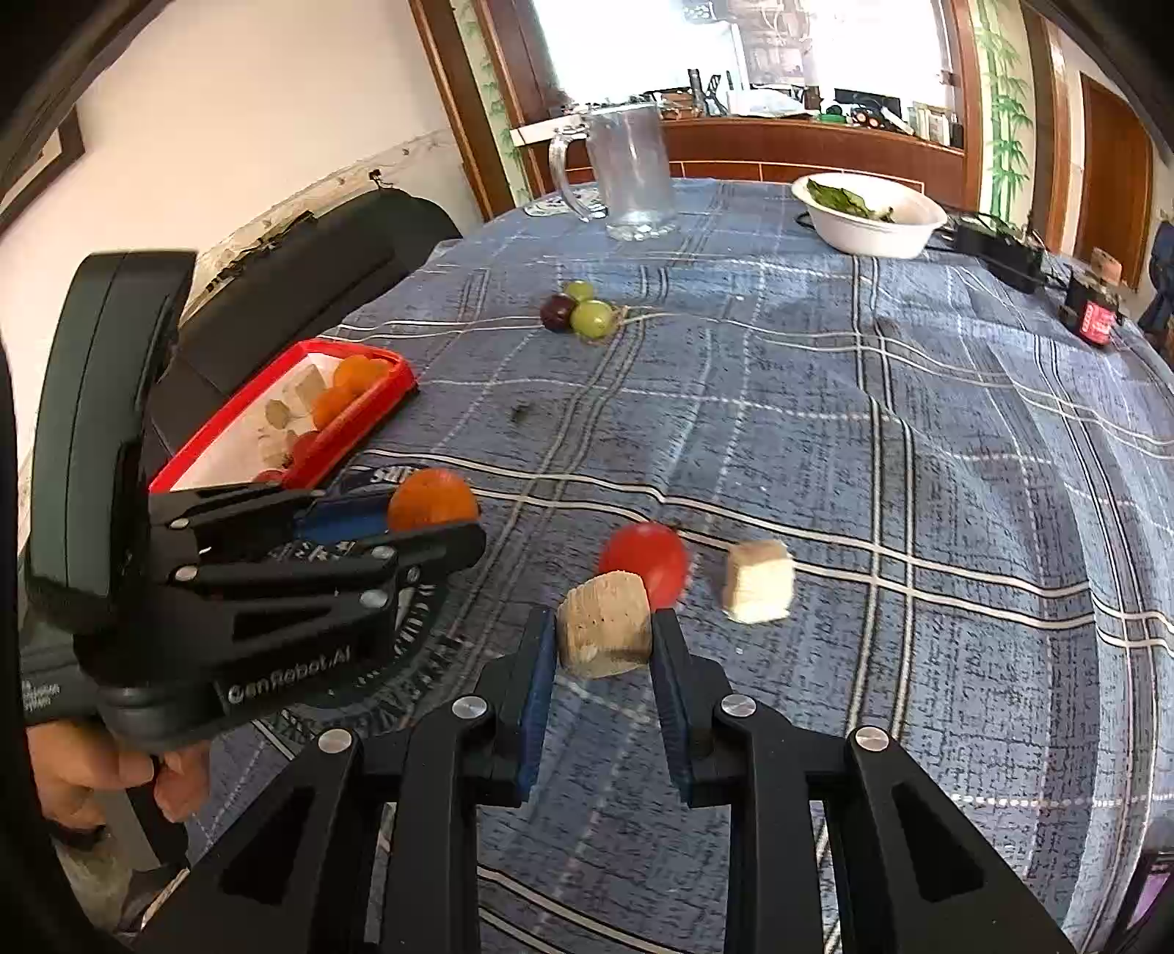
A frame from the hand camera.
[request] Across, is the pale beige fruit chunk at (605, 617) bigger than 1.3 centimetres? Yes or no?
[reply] Yes
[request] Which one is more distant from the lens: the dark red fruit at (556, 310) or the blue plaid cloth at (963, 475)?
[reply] My answer is the dark red fruit.
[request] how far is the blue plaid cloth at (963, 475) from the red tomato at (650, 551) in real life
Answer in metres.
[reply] roughly 0.153 metres
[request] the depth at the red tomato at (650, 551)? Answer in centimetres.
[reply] Somewhere near 14.5 centimetres.
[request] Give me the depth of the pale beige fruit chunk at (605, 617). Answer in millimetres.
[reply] Approximately 112 millimetres.
